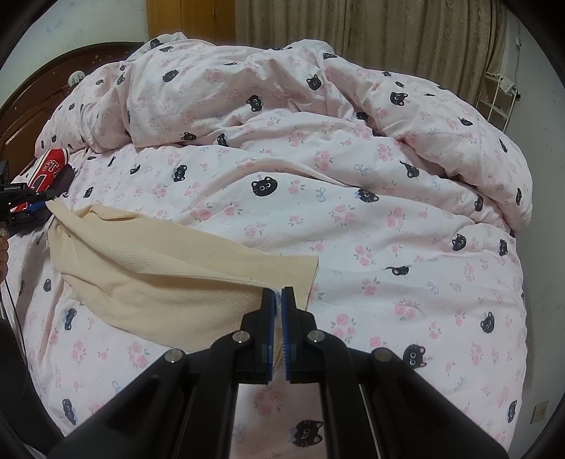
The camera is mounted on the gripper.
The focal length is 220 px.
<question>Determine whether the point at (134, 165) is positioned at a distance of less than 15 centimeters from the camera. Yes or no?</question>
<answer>no</answer>
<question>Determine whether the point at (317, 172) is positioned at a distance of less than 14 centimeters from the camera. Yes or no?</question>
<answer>no</answer>
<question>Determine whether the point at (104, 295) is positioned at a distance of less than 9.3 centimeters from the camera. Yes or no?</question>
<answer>no</answer>
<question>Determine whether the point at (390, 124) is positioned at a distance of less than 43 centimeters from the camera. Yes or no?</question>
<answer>yes</answer>
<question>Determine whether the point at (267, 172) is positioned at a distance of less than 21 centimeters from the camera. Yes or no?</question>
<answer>no</answer>
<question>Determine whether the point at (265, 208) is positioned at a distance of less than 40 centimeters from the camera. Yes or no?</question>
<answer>yes</answer>
